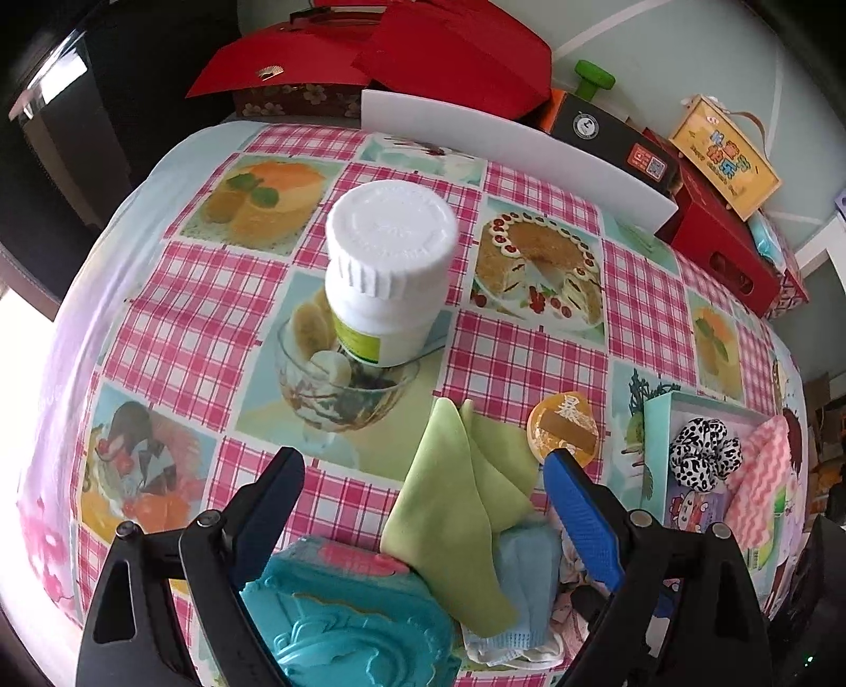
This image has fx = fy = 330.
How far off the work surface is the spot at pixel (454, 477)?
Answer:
2.1 centimeters.
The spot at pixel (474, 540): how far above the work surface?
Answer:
2.9 centimeters.
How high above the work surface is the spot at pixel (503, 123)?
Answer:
2.2 centimeters.
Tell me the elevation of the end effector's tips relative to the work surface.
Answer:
5.6 centimeters.
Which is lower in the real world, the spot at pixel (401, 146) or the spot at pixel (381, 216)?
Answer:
The spot at pixel (401, 146).
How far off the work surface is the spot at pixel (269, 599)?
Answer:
8.7 centimeters.
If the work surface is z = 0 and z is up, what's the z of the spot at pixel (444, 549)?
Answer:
3.4 centimeters.
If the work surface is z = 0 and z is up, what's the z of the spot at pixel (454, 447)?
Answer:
1.8 centimeters.
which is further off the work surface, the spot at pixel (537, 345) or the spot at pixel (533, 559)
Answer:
The spot at pixel (533, 559).
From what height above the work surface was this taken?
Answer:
18.9 centimeters.
